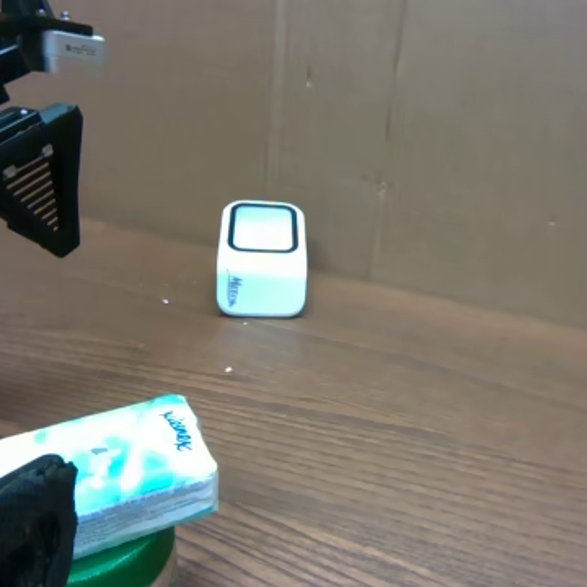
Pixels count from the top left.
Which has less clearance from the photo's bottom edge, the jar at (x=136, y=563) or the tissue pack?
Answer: the jar
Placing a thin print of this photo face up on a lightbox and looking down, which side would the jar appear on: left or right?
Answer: left
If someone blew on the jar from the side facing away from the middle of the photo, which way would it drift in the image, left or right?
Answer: right
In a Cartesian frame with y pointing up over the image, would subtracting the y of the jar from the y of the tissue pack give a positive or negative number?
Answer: positive
